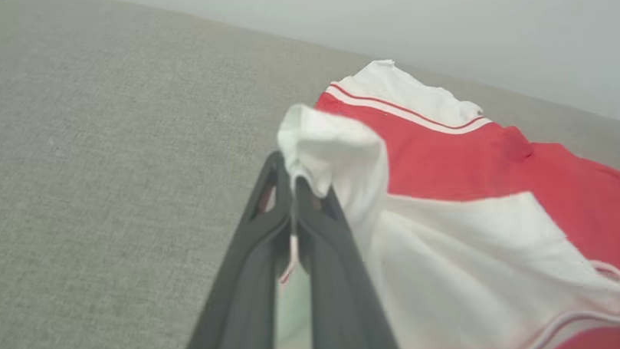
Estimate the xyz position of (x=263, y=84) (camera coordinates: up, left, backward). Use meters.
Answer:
(0.089, 0.046, -0.364)

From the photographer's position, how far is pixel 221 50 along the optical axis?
0.398m

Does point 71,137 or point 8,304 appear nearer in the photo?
point 8,304

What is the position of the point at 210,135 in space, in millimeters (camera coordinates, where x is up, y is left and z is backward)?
(32, 79, -297)

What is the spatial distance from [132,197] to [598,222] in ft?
1.220

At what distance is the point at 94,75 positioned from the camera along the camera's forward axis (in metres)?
0.323

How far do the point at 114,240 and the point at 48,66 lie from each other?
7.95 inches

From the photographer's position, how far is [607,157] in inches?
15.98

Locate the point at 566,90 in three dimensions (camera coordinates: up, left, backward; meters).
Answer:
(0.158, -0.483, -0.682)

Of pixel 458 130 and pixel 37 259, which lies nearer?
pixel 37 259

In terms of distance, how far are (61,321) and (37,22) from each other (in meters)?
0.336

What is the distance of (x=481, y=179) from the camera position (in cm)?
31.1

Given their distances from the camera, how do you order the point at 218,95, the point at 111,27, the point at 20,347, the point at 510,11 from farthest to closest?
the point at 510,11 → the point at 111,27 → the point at 218,95 → the point at 20,347

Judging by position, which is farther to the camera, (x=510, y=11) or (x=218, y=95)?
(x=510, y=11)

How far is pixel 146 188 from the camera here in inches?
9.98

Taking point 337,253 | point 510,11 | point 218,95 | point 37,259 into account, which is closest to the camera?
point 337,253

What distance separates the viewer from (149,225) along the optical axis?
0.236 m

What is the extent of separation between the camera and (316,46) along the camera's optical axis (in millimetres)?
460

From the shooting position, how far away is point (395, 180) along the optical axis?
0.985 feet

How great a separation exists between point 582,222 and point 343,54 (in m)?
0.300

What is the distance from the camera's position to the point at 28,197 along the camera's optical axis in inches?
9.14

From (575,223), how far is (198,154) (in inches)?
12.22
